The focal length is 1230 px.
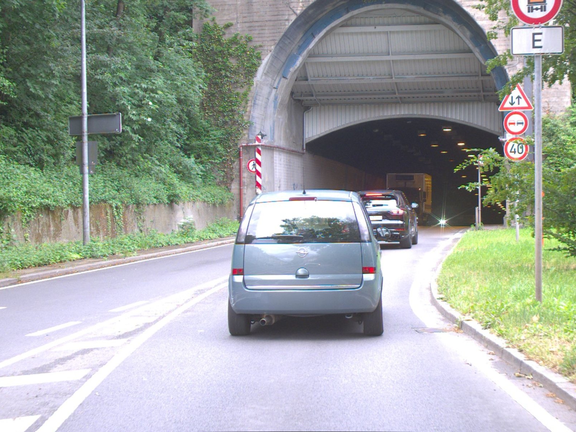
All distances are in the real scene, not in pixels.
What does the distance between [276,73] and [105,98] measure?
16.0 metres

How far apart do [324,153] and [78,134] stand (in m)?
29.5

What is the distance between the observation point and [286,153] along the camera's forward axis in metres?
54.4

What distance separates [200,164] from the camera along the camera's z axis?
158 feet

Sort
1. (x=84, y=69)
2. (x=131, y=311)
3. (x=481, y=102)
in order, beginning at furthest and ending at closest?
(x=481, y=102) → (x=84, y=69) → (x=131, y=311)

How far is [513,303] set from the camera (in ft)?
49.0

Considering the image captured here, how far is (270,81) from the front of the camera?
5168cm

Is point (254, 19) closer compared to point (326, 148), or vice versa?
point (254, 19)

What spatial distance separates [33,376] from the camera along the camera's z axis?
1078 cm

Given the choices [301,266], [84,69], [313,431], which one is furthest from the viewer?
[84,69]

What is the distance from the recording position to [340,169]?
6829 cm

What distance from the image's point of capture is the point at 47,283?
2210 cm

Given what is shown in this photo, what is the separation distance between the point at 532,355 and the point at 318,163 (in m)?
51.1

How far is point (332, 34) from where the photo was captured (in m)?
53.4

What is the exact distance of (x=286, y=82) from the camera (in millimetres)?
53820

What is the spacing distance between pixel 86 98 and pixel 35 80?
10.6 ft

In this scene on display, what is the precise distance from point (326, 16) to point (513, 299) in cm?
3870

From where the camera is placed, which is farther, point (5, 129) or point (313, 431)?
point (5, 129)

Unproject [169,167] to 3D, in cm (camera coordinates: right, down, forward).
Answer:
(-404, -165, 4223)

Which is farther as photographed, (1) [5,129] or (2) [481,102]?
(2) [481,102]

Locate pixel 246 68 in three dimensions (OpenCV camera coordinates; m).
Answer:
(-1.72, -6.13, 51.67)

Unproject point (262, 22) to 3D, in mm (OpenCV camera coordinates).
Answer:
(-1047, -8034, 51501)

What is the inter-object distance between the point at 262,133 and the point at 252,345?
39.3 metres
